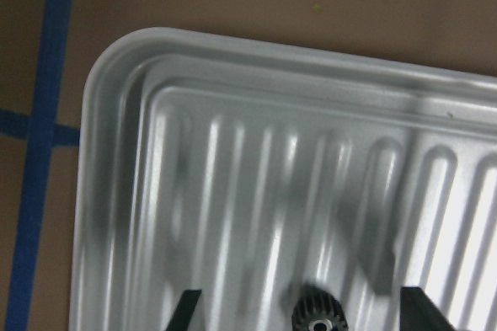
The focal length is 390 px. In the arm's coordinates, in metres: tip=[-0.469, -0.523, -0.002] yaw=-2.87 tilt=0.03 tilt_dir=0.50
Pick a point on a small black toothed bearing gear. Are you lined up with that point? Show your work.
Small black toothed bearing gear: pixel (318, 321)
Spot straight below the gripper: (300, 302)
Error right in the image ≈ 0.007 m
Error up in the image ≈ -0.002 m
Image right, in the arm's axes = (cos(yaw), sin(yaw)) = (cos(-2.87), sin(-2.87)) = (-0.963, -0.268)
Image up, in the arm's axes = (-sin(yaw), cos(yaw)) = (0.268, -0.963)
Move = error right × image right + error up × image up = 0.007 × (-0.963, -0.268) + (-0.002) × (0.268, -0.963) = (-0.007, 0.000) m
Target = tip + move = (-0.469, -0.523) + (-0.007, 0.000) = (-0.476, -0.523) m
Distance to move = √((-0.007)² + 0.000²) = 0.007 m
Lined up (within 0.02 m)? 0.007 < 0.02, so yes
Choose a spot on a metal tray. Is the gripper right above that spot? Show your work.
Metal tray: pixel (251, 170)
Spot straight below the gripper: (300, 302)
Error right in the image ≈ -0.018 m
Error up in the image ≈ 0.056 m
Image right, in the arm's axes = (cos(yaw), sin(yaw)) = (cos(-2.87), sin(-2.87)) = (-0.963, -0.268)
Image up, in the arm's axes = (-sin(yaw), cos(yaw)) = (0.268, -0.963)
Move = error right × image right + error up × image up = -0.018 × (-0.963, -0.268) + 0.056 × (0.268, -0.963) = (0.032, -0.049) m
Target = tip + move = (-0.469, -0.523) + (0.032, -0.049) = (-0.437, -0.572) m
Distance to move = √(0.032² + (-0.049)²) = 0.059 m
Lined up (within 0.02 m)? 0.059 ≥ 0.02, so no
